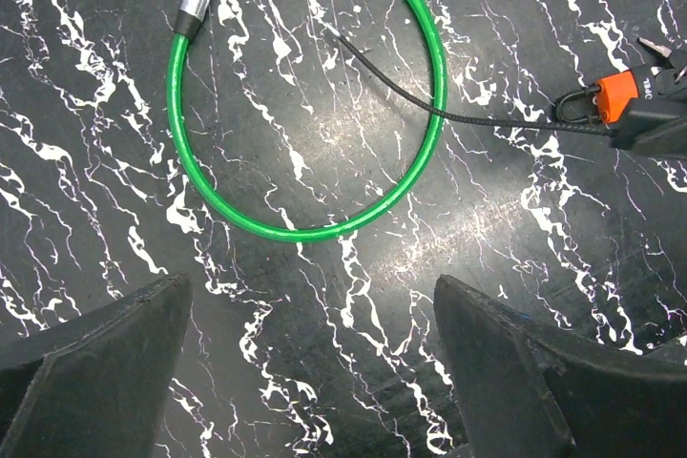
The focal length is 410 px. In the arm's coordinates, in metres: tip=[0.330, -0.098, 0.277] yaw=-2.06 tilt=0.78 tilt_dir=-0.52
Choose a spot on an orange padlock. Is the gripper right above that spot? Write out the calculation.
Orange padlock: at (616, 93)
Spot straight below the gripper: (305, 223)
Gap right in the image ≈ 0.287 m
Gap up in the image ≈ 0.122 m
Image right, in the arm's axes = (cos(yaw), sin(yaw)) = (cos(-2.06), sin(-2.06)) = (-0.470, -0.883)
Image up, in the arm's axes = (-sin(yaw), cos(yaw)) = (0.883, -0.470)
Move = gap right * image right + gap up * image up = 0.287 * (-0.470, -0.883) + 0.122 * (0.883, -0.470) = (-0.027, -0.311) m
Target = tip + move = (0.330, -0.098) + (-0.027, -0.311) = (0.303, -0.409) m
Length of the move = sqrt((-0.027)^2 + (-0.311)^2) = 0.312 m
Lined up (within 0.02 m)? 0.312 >= 0.02, so no
